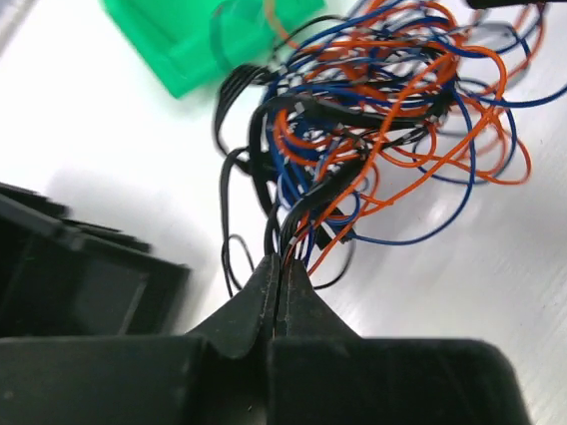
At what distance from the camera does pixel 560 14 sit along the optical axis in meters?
0.233

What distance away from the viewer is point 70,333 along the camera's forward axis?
0.307 metres

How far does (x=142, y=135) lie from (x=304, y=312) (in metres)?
0.281

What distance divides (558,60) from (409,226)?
0.134m

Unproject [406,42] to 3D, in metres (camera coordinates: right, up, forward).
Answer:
(0.048, 0.066, 0.150)

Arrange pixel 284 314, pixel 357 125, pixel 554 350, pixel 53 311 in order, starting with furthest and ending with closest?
pixel 53 311, pixel 554 350, pixel 357 125, pixel 284 314

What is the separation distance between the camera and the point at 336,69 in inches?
6.30

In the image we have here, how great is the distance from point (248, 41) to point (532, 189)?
0.201 meters

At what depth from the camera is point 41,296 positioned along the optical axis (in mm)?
327

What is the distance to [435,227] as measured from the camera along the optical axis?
23.5 cm

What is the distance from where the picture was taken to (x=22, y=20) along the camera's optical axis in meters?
0.424

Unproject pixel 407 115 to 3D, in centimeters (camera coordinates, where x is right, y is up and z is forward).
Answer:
(4.8, 3.8, 15.1)

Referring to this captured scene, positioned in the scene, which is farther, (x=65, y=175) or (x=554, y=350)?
(x=65, y=175)

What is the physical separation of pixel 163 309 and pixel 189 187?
0.098 meters

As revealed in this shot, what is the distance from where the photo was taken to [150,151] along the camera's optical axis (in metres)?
0.322

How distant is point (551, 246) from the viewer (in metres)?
0.211

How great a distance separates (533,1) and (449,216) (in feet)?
0.439

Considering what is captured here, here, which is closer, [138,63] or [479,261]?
[479,261]

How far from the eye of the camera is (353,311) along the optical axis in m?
0.242

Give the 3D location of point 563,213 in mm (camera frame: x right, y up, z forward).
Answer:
(158, -1, 212)

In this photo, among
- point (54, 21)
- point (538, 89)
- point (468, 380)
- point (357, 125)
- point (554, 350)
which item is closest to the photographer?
point (468, 380)

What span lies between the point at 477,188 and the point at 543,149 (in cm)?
4.3
